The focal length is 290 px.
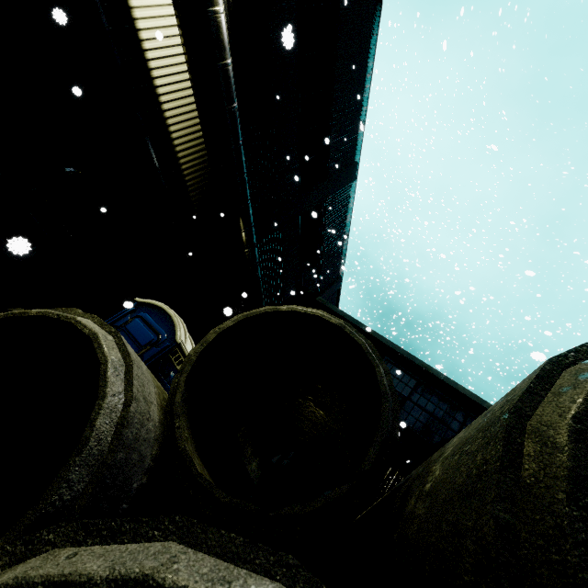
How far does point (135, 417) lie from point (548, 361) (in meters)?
2.32

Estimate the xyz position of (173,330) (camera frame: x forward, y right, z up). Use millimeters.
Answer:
(5410, -2223, -668)

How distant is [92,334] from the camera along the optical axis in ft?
7.30

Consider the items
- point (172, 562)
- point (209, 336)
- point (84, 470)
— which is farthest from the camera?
point (209, 336)

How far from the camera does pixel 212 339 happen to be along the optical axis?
296cm

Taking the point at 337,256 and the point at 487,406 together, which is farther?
the point at 337,256

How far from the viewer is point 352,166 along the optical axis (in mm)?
14617

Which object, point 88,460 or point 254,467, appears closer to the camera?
point 88,460

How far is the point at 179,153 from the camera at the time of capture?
26.5ft

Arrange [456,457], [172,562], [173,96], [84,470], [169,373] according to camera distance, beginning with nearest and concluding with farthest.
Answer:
[172,562] < [456,457] < [84,470] < [169,373] < [173,96]

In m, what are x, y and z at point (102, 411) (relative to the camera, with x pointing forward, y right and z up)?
(1.83, -1.20, -0.73)

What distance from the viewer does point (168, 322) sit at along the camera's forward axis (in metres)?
5.53

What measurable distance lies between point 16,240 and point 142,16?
6115mm

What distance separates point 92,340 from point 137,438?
2.61 ft

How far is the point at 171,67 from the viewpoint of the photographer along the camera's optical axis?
6922 millimetres

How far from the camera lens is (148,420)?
2186mm

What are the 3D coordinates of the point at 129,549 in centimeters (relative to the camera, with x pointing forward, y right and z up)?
(76, -43, -67)

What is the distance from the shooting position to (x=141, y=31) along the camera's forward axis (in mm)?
6203

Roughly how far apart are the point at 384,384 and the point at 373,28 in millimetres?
14064

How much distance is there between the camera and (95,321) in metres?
2.46

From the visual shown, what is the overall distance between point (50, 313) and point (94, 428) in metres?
1.18

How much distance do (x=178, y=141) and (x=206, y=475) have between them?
26.8 feet

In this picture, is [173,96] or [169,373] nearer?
[169,373]
